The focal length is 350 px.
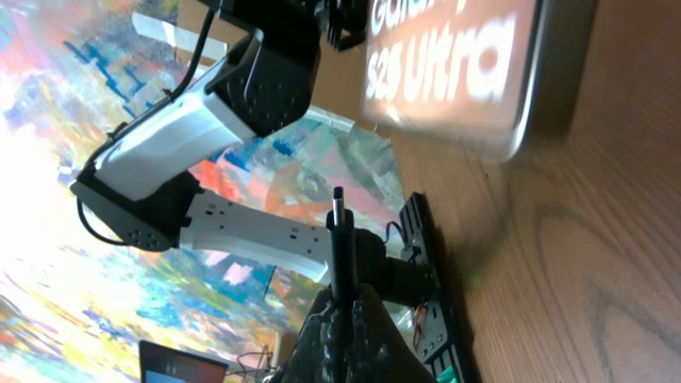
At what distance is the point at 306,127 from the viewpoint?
98.4 centimetres

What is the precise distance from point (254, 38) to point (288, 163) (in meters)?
0.832

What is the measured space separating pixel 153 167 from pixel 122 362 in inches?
79.53

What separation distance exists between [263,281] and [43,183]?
831 millimetres

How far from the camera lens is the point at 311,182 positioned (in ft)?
3.594

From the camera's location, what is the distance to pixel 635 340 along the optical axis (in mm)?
250

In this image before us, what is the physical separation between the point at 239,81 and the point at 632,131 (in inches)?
13.11

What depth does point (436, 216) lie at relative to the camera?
1.911 feet

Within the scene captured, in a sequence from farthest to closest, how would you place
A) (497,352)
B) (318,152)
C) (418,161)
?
1. (318,152)
2. (418,161)
3. (497,352)

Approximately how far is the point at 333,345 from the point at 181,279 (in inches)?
60.46

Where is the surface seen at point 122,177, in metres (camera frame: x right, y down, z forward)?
(-0.212, -0.012, 0.338)

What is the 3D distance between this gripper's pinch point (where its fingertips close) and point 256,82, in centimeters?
18.4

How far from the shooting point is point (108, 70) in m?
0.898

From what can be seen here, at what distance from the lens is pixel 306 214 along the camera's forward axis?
1.165 meters

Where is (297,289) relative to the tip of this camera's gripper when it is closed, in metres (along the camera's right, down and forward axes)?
(-0.169, 0.389, 1.364)

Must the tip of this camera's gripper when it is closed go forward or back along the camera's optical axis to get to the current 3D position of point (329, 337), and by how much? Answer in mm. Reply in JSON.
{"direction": "back", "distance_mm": 21}

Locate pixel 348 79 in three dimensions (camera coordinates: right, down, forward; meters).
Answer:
(0.029, -0.288, 0.902)

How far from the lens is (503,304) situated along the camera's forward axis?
1.249ft

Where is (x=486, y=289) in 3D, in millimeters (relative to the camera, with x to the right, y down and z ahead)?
(180, 121, 413)

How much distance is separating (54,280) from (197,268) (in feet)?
2.076

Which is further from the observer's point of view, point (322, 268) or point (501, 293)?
point (322, 268)

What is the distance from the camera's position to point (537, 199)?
14.96 inches

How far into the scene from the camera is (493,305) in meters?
0.396

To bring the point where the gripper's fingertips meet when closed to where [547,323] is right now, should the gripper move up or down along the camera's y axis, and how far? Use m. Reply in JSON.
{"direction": "down", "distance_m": 0.092}

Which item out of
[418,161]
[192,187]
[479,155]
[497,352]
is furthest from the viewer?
[418,161]

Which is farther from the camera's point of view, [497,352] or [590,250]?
[497,352]

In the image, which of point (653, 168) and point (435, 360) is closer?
point (653, 168)
